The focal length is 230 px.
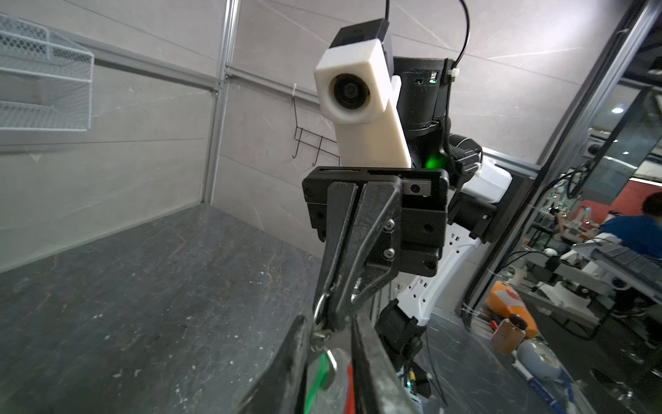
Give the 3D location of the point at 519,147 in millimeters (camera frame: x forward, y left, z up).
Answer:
(627, -512, 123)

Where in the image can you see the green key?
(322, 373)

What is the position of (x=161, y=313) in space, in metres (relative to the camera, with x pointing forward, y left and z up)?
(0.470, 0.343, -0.223)

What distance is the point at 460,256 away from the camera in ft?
1.41

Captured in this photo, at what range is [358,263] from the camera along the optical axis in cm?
11.7

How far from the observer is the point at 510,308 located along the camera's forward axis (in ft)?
2.40

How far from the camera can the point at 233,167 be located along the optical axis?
897mm

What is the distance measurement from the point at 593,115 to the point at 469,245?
1.523 ft

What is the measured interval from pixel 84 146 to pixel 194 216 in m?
0.34

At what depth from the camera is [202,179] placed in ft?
2.94

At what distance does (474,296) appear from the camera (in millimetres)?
718

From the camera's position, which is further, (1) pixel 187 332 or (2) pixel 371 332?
(1) pixel 187 332

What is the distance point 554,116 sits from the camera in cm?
59.1

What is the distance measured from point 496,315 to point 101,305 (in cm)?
105.4

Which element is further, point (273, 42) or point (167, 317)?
point (273, 42)

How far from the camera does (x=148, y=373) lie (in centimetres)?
37.5

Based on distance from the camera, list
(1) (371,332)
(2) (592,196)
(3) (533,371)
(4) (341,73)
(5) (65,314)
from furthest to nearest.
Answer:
(3) (533,371)
(2) (592,196)
(5) (65,314)
(4) (341,73)
(1) (371,332)

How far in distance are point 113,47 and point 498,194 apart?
2.587 feet
